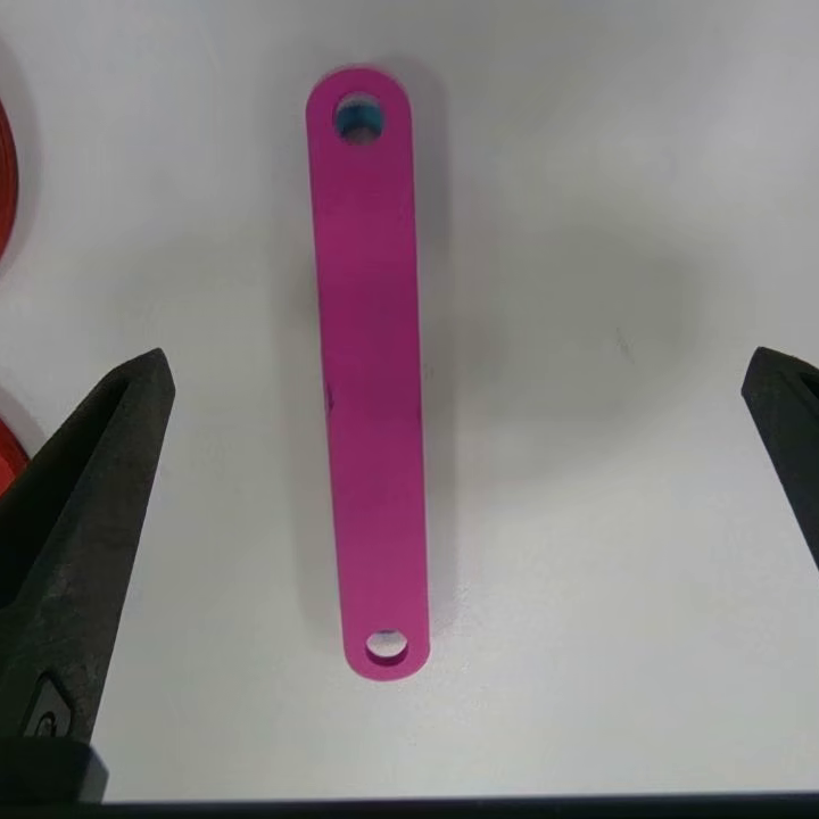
length estimate for the pink strip - 13.0 cm
breadth of the pink strip - 2.0 cm
distance from camera to the pink strip - 14.9 cm
